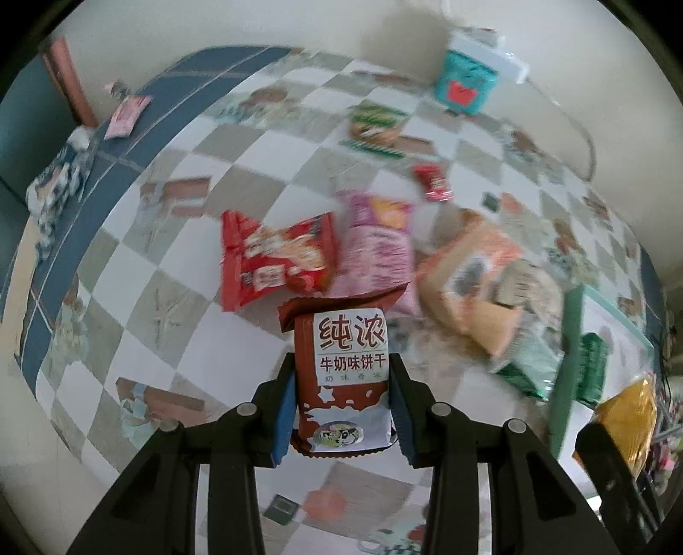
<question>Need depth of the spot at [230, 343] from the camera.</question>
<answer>That's 6.9 inches.</answer>
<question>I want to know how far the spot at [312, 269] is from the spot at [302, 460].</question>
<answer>I get 5.2 inches.</answer>
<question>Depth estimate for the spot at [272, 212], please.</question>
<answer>Depth: 8.2 inches.</answer>
